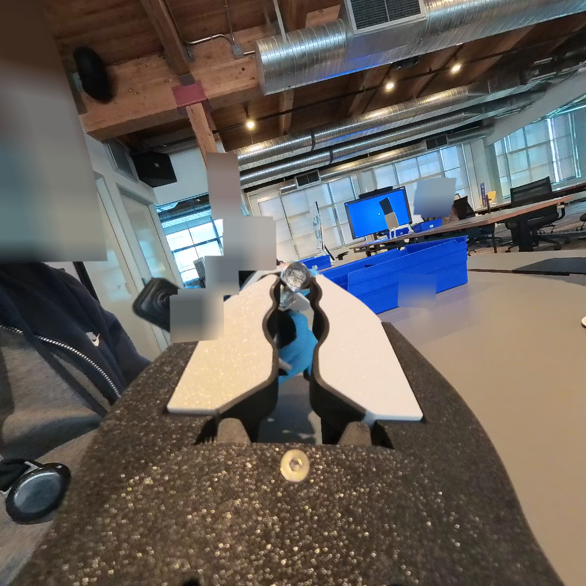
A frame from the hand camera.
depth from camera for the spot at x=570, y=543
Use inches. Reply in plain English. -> The depth of the spot at x=570, y=543 is 4.6 in.
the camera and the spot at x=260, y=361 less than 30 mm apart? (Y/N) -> N
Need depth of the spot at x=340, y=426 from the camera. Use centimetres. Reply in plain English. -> The estimated depth of the spot at x=340, y=426 from the camera is 7.2 cm.
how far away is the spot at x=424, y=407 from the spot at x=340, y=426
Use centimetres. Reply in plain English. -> The spot at x=340, y=426 and the spot at x=424, y=407 are 2.4 cm apart.
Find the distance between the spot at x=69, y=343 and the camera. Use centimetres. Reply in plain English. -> The spot at x=69, y=343 sits 28.1 cm from the camera.
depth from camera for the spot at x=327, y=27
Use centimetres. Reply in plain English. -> The camera is separated from the spot at x=327, y=27 by 218.7 cm.
